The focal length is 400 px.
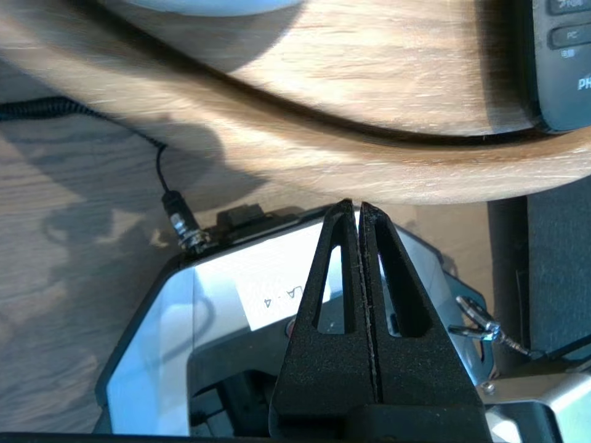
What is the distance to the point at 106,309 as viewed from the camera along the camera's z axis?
67.0 centimetres

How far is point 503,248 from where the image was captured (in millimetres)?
792

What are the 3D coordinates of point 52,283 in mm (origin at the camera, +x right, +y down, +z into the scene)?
(-372, 95, 642)

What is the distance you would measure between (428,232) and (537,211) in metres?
0.196

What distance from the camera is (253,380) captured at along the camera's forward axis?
53.0 cm

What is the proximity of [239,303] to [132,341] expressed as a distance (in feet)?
0.394

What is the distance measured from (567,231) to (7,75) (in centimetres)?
87.8

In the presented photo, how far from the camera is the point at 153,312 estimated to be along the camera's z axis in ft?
1.443

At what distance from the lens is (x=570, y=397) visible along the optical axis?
0.946 feet

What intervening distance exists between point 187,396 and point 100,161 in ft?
1.257

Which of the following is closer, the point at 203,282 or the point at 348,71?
the point at 348,71

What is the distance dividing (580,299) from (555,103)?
2.215 ft

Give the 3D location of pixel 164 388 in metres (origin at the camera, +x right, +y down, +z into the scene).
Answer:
(-0.145, 0.187, 0.458)

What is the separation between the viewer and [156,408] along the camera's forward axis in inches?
18.06

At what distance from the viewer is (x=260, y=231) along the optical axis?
18.66 inches

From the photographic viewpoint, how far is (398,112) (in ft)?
0.379

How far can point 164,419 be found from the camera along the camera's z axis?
0.462 m

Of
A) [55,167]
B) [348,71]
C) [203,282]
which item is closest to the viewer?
[348,71]

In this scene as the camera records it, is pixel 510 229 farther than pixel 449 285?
Yes

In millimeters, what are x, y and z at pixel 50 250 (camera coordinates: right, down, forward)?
(-371, 44, 636)

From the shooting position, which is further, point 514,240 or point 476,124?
point 514,240

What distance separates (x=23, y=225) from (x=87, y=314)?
16.4cm

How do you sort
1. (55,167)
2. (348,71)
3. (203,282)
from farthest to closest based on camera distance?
(55,167)
(203,282)
(348,71)
